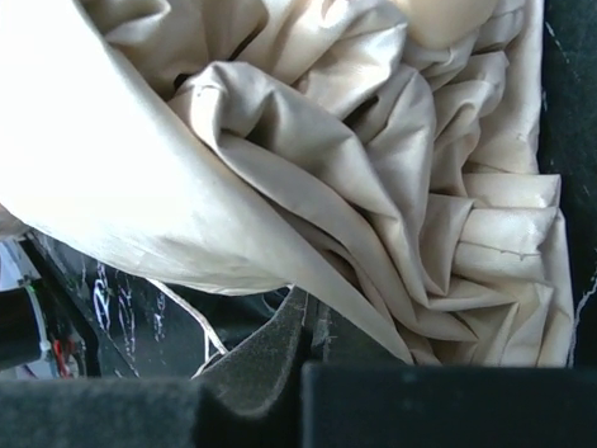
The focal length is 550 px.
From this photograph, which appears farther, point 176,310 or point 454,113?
point 176,310

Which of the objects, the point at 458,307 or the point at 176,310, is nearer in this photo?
the point at 458,307

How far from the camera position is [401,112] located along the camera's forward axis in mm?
90

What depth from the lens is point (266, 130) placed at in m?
0.088

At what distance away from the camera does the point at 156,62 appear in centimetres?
8.8

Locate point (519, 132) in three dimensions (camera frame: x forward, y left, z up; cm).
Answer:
(9.7, -4.0, 1.7)

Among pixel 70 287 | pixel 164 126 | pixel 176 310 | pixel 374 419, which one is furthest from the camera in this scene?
pixel 70 287

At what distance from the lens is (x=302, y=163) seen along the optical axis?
91 millimetres

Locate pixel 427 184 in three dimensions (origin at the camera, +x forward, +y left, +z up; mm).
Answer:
(95, -23, 7)

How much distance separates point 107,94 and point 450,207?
6.1 centimetres

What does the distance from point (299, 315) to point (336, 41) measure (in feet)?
0.175

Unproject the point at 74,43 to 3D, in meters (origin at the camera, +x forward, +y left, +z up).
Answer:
(0.086, 0.034, 0.027)

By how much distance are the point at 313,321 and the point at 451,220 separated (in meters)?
0.033

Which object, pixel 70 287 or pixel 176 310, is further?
pixel 70 287

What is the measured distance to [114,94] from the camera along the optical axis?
0.278 feet

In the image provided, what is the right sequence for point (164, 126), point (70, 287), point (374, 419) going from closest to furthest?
point (374, 419) < point (164, 126) < point (70, 287)

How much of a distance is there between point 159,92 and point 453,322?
68 millimetres

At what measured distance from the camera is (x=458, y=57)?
0.295 ft

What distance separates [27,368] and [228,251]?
0.445 metres

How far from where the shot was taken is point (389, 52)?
3.33 inches

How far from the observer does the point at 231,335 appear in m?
0.217

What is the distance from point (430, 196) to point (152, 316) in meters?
0.215

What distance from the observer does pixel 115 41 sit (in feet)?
0.278
